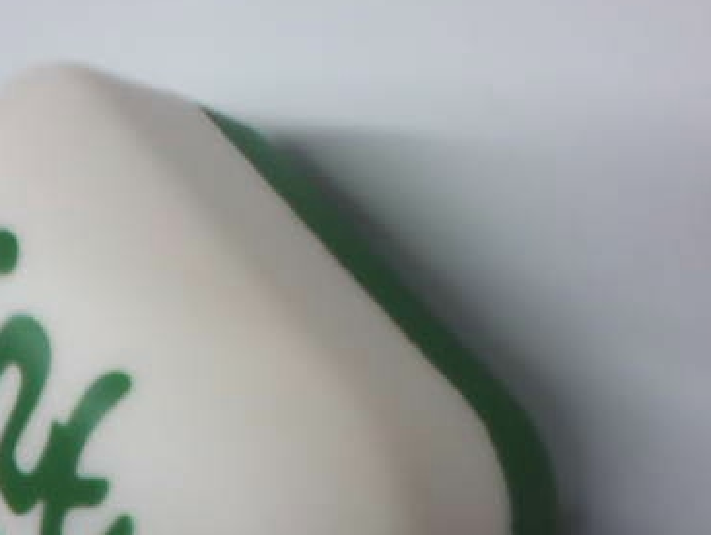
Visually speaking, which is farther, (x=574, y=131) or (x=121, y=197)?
(x=574, y=131)

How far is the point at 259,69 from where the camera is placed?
17.5 centimetres

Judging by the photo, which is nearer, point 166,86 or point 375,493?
point 375,493

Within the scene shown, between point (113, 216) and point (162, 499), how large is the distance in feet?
0.122

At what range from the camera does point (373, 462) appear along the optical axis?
0.313 ft

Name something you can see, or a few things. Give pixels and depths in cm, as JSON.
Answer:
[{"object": "tile", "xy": [237, 434], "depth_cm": 9.6}]

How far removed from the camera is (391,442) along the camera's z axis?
0.098 metres

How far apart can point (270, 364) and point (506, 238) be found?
59 mm

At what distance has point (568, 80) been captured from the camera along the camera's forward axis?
0.143 metres

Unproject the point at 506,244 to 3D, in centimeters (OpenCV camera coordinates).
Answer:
(2.4, -0.4, 14.6)

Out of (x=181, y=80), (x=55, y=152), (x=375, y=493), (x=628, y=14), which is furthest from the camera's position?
(x=181, y=80)

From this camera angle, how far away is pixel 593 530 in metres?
0.135

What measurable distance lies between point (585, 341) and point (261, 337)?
2.30 inches

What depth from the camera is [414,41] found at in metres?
0.158

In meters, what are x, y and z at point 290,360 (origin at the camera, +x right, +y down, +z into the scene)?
(-0.007, 0.011, 0.101)

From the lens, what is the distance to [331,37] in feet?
0.548

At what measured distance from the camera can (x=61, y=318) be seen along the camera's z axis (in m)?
0.108
